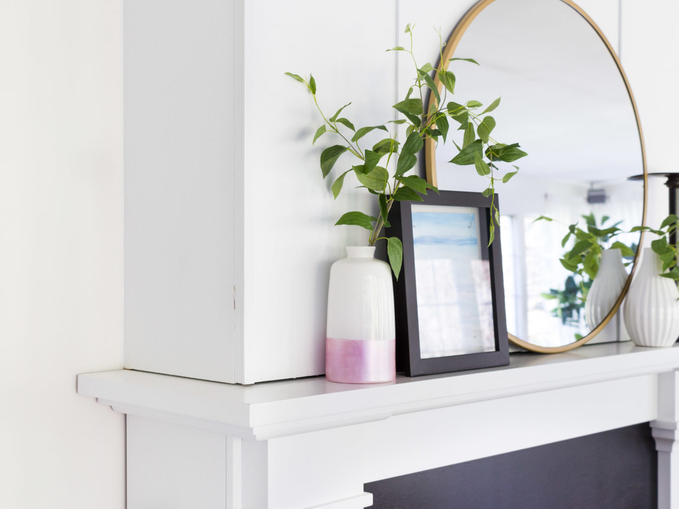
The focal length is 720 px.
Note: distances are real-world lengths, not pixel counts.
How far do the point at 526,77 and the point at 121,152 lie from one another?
0.78m

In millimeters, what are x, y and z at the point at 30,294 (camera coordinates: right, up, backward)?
(-444, -57, -1057)

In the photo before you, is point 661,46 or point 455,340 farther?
point 661,46

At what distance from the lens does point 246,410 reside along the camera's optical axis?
2.80 ft

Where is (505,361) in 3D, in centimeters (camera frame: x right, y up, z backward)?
(28, -18, -120)

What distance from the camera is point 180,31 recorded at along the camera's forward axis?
106 cm

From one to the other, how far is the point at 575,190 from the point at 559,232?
0.11m

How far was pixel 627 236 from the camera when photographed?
1.63 metres

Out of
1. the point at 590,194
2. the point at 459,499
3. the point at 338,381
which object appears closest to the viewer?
the point at 338,381

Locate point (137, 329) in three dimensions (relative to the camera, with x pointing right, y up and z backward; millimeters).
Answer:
(-312, -117, -1129)

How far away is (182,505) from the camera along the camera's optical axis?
40.6 inches

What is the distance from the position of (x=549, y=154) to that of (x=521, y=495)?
68cm

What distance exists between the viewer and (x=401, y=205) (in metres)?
1.09

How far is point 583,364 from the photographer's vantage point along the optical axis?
50.4 inches

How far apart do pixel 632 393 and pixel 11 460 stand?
1223mm

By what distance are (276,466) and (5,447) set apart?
0.39 metres

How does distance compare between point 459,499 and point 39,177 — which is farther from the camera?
point 459,499

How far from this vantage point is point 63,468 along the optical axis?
1.08m

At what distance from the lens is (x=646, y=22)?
66.9 inches

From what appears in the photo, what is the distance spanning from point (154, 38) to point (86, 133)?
18cm

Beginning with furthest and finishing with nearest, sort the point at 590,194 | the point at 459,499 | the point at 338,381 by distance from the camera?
the point at 590,194, the point at 459,499, the point at 338,381

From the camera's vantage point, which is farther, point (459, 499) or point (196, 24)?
point (459, 499)

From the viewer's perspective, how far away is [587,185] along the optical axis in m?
1.52
